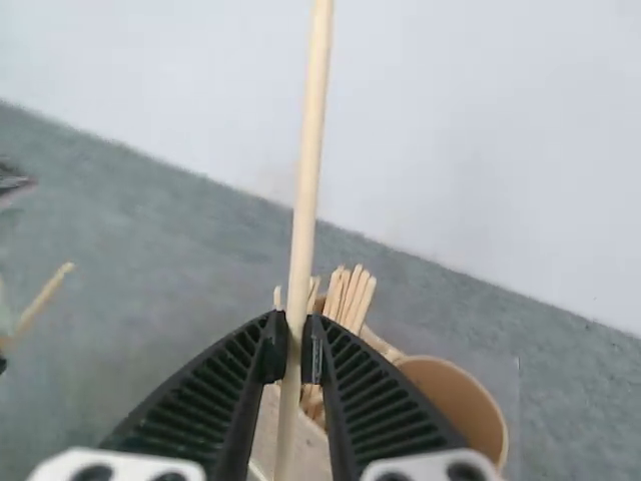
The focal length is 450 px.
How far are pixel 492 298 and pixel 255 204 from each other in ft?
1.045

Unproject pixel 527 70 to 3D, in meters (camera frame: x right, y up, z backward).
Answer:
(0.175, 0.152, -0.404)

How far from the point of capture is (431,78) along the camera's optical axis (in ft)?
1.413

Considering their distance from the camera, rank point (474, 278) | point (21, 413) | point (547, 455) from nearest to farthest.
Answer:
1. point (21, 413)
2. point (547, 455)
3. point (474, 278)

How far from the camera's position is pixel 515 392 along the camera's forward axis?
1.575 ft

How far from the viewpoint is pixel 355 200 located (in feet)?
1.809

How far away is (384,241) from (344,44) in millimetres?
248

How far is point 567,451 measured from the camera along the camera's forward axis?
0.449m

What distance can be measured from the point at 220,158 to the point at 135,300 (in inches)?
7.96

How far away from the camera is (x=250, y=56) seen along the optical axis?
46.1 centimetres

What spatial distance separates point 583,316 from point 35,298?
62.1 centimetres

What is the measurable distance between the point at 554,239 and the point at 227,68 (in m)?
0.409

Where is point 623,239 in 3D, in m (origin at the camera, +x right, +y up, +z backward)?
(0.323, 0.001, -0.500)

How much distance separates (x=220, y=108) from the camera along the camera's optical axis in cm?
51.1

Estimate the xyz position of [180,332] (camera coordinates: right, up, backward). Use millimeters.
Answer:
(-145, -88, -439)

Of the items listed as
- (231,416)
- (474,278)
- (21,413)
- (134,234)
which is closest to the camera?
(231,416)

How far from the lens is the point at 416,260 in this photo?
57.6cm

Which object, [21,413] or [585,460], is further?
[585,460]

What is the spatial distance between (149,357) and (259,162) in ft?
0.833

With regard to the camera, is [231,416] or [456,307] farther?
[456,307]

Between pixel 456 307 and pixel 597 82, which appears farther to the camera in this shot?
pixel 456 307

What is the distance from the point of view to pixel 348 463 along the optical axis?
7.9 cm

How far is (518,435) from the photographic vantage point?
1.472 ft
